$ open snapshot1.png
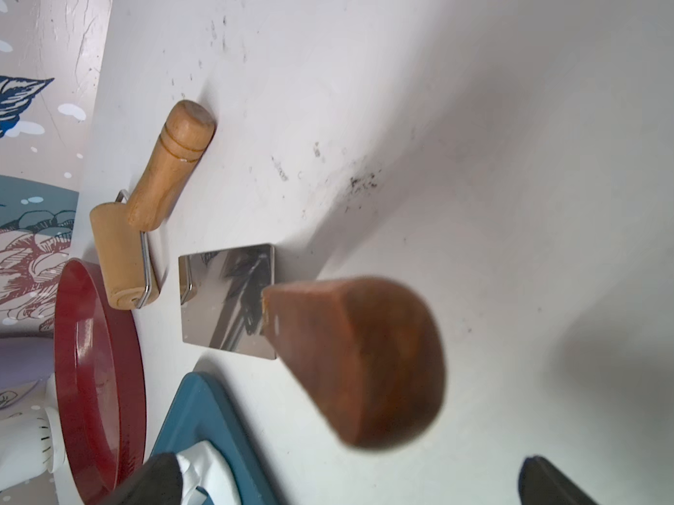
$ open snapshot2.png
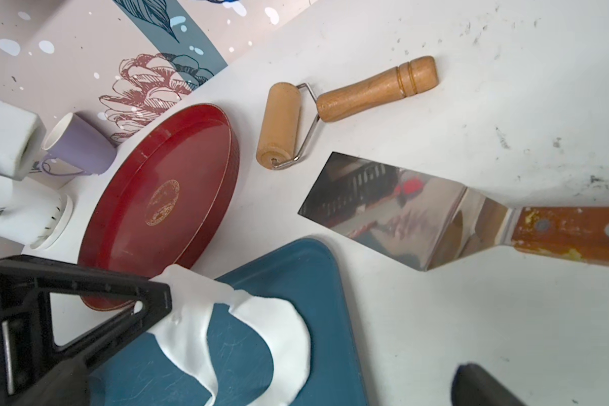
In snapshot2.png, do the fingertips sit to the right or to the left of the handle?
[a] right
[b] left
[b]
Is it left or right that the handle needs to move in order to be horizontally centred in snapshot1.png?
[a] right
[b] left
[a]
